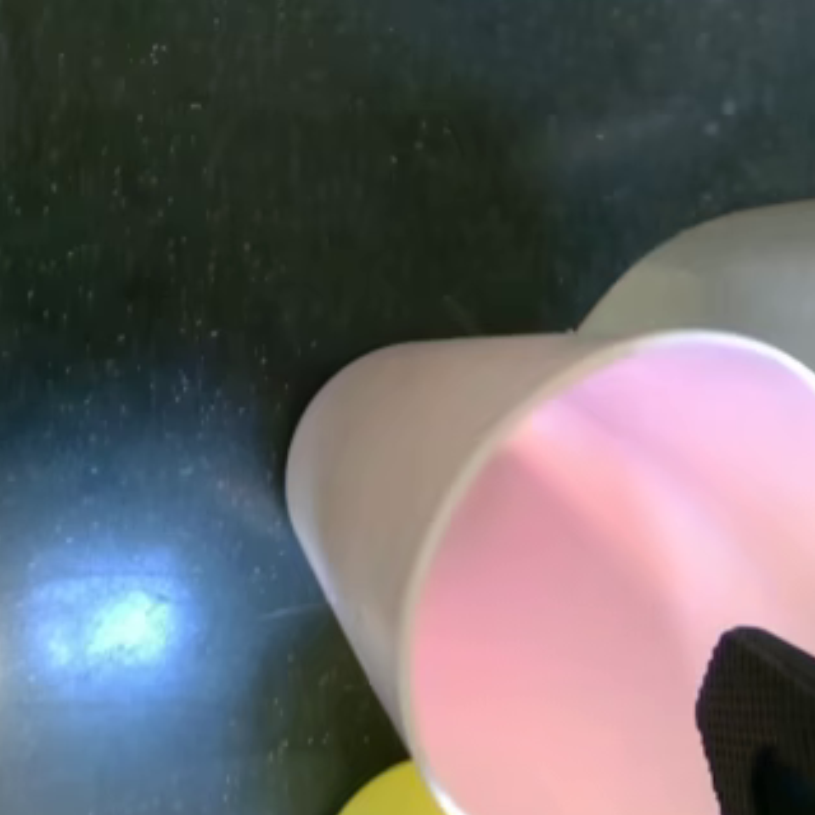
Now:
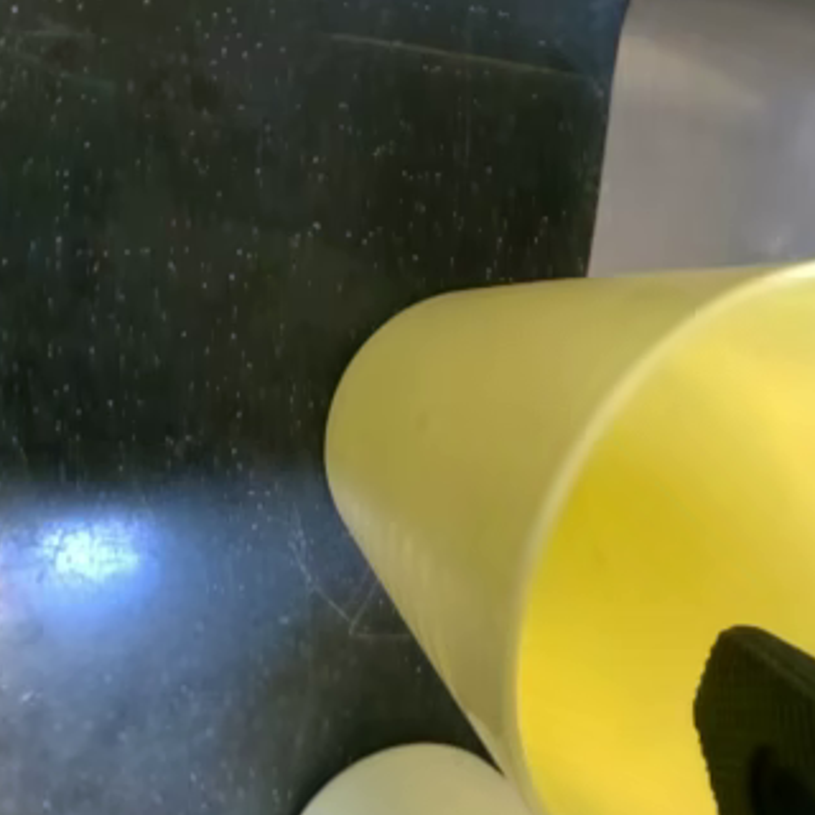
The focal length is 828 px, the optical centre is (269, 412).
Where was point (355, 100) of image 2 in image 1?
[302, 642]
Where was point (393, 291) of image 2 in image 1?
[357, 766]
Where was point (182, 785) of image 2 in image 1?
out of view
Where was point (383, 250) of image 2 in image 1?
[344, 738]
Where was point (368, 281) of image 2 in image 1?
[335, 764]
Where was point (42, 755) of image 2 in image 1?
out of view
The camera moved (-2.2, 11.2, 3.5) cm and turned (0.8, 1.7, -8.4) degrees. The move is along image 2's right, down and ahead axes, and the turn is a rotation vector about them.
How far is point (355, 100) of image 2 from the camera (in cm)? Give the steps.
Match in image 1: (302, 642)
Lens distortion: small
Without the rotation = (302, 642) rotated by (-0.8, -1.7, 8.4) degrees = (243, 655)
Disparity in y = 655 − 100 = 555 px
Pixels from centre = 655 − 412 = 243 px
Depth = (focal length × move down − pixels from centre × move ahead) / disparity = (828 × 11.2 − 243 × 3.5) / 555 = (9273.6 − 850.5) / 555 = 8423.1 / 555 = 15.2 cm
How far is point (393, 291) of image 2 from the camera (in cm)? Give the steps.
Match in image 1: (357, 766)
Lens distortion: small
Without the rotation = (357, 766) rotated by (-0.8, -1.7, 8.4) degrees = (279, 786)
Disparity in y = 786 − 291 = 495 px
Pixels from centre = 786 − 412 = 374 px
Depth = (focal length × move down − pixels from centre × move ahead) / disparity = (828 × 11.2 − 374 × 3.5) / 495 = (9273.6 − 1309) / 495 = 7964.6 / 495 = 16.1 cm
